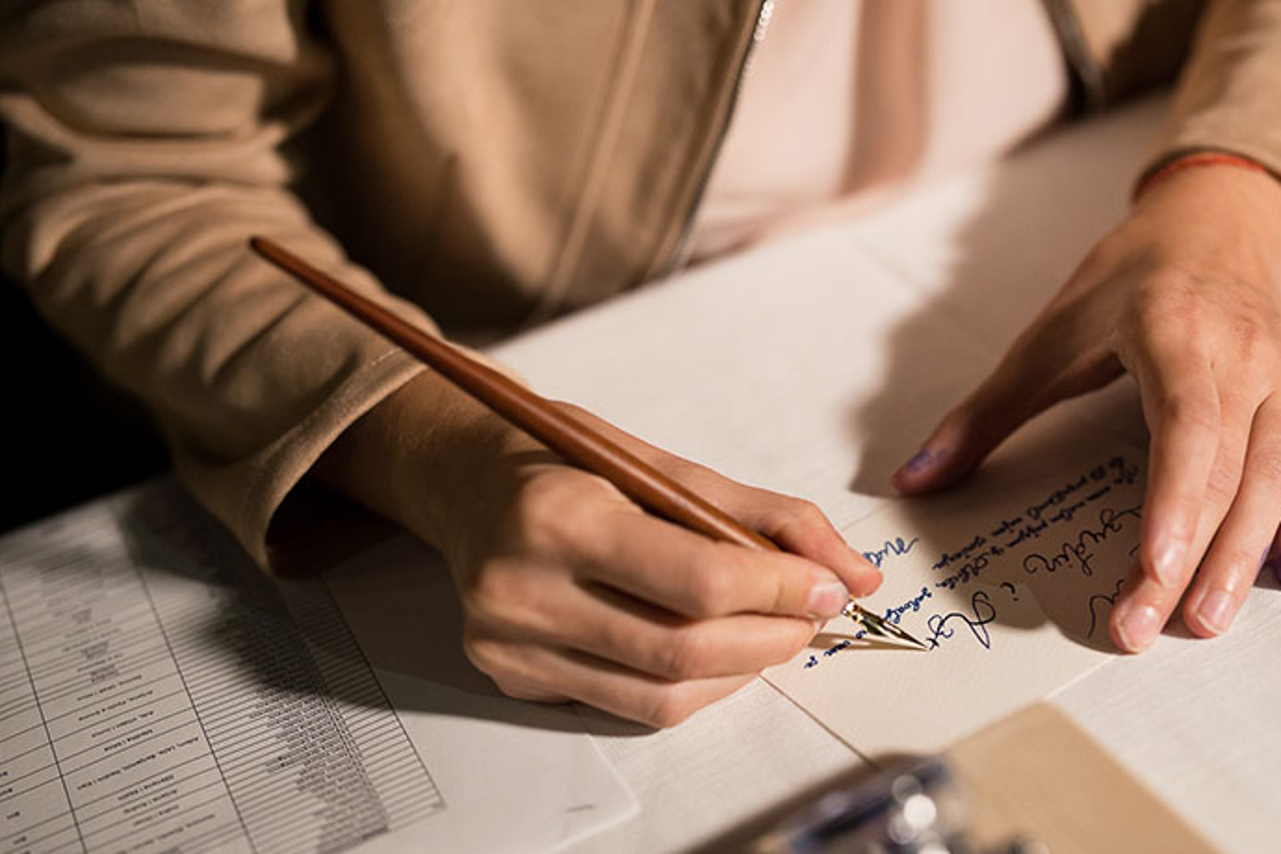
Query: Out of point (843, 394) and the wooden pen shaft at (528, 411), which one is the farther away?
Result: When point (843, 394) and the wooden pen shaft at (528, 411) are compared by camera distance, the farther is point (843, 394).
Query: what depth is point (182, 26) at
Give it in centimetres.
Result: Point (182, 26) appears at a camera distance of 48.5cm.
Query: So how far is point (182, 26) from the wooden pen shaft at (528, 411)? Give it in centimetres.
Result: The distance from point (182, 26) to the wooden pen shaft at (528, 411) is 16.6cm.
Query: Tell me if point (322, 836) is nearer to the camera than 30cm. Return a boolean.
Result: false
